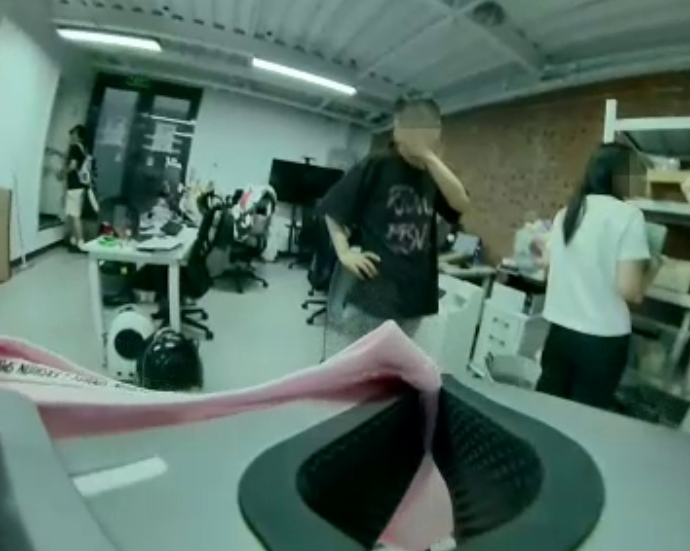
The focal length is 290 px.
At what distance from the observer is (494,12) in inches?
46.25

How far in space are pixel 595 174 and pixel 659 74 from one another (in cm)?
159.3

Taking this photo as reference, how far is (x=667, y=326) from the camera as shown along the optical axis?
0.752 meters

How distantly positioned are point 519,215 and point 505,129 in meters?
0.933

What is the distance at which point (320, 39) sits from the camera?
2681mm

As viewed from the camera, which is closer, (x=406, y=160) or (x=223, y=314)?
(x=406, y=160)

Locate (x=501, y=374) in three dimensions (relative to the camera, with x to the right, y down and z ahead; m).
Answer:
(0.877, 0.611, 1.533)

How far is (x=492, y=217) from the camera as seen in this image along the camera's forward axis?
2.564 m

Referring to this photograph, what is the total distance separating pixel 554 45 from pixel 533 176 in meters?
1.225

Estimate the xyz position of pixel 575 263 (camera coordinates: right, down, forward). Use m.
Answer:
(0.782, -0.019, 0.810)

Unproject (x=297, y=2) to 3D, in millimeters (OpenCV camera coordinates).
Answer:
(-590, -2375, 2051)

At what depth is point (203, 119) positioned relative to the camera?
4384 millimetres

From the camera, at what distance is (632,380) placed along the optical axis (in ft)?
2.942

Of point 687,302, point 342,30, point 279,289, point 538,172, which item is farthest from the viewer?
point 279,289

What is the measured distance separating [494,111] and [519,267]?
1843 millimetres

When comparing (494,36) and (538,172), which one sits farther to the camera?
(538,172)

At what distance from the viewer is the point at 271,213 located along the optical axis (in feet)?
12.330

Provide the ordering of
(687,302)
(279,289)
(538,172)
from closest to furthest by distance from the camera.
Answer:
(687,302) → (538,172) → (279,289)

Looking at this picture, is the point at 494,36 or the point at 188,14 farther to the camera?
the point at 188,14

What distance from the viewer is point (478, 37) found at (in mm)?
1928

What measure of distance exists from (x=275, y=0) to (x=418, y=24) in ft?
4.370

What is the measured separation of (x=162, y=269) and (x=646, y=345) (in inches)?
110.46

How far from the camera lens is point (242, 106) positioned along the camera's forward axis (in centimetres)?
444.0
